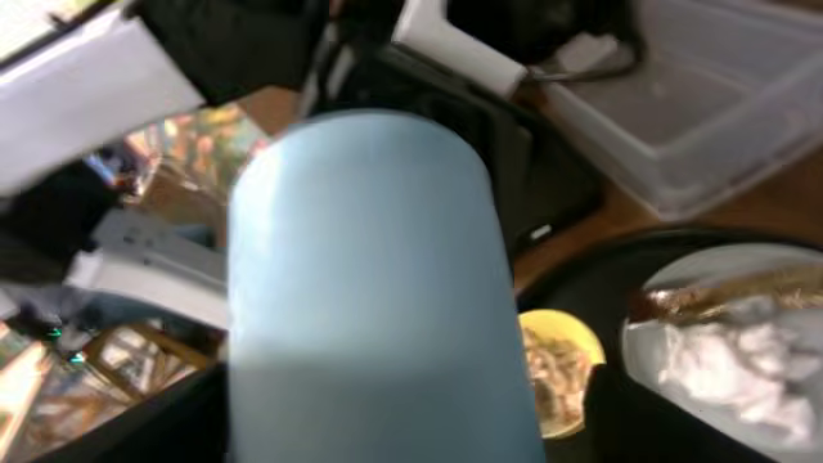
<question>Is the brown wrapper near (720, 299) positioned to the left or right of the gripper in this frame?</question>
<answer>Right.</answer>
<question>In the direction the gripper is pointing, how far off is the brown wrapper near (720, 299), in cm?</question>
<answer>22.6 centimeters more.</answer>
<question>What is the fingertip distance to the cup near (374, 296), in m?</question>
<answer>Around 0.031 meters to the cup near (374, 296).</answer>
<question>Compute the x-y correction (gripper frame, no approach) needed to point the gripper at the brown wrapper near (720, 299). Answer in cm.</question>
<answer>Shift 26.5 centimeters to the right and 12.8 centimeters down.</answer>
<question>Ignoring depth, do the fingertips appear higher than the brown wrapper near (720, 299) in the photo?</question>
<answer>No.</answer>
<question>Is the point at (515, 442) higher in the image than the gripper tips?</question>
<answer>No.</answer>
